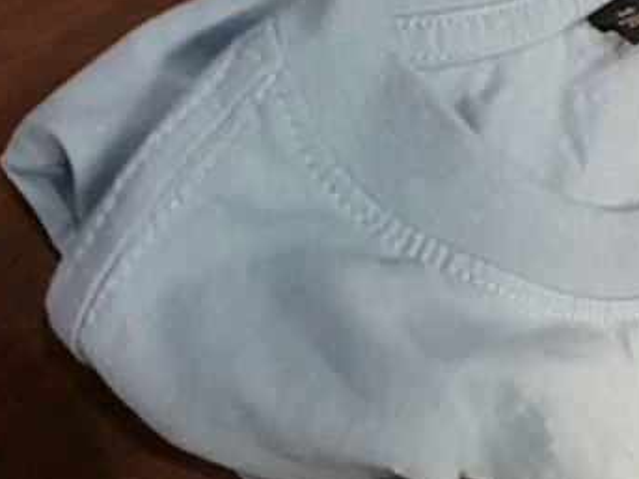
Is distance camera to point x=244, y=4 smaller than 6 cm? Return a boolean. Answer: False
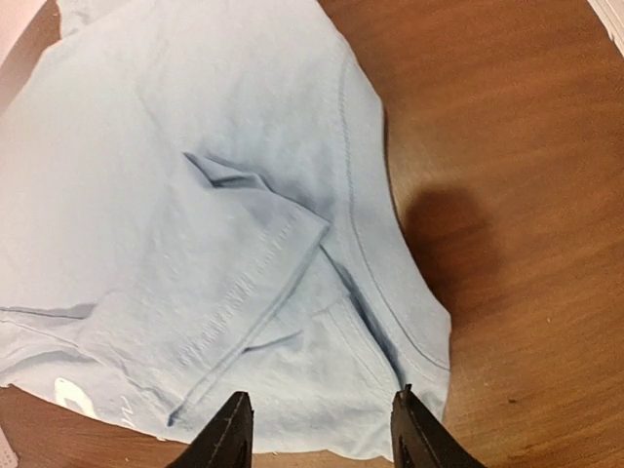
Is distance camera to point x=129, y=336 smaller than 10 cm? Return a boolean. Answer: False
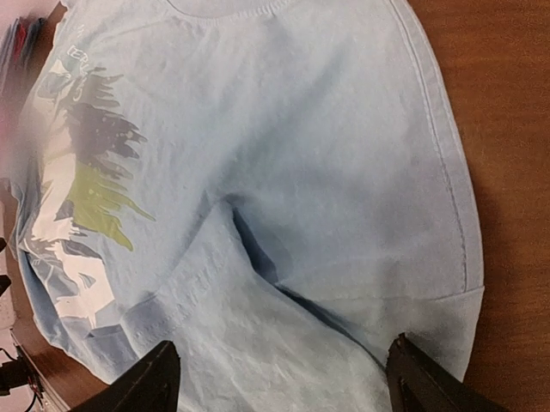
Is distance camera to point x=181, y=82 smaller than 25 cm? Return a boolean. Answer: True
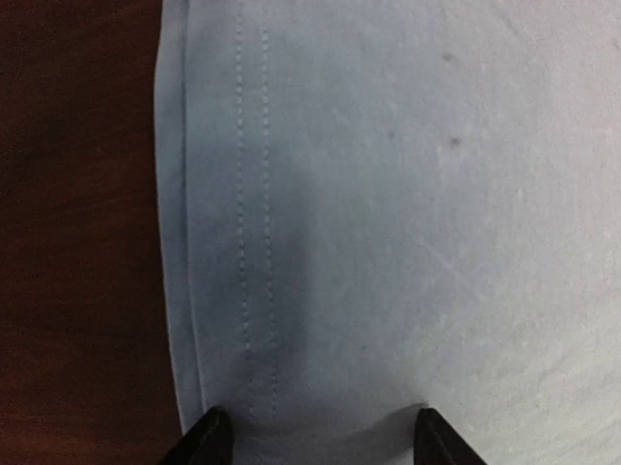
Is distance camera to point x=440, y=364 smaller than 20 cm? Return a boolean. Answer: True
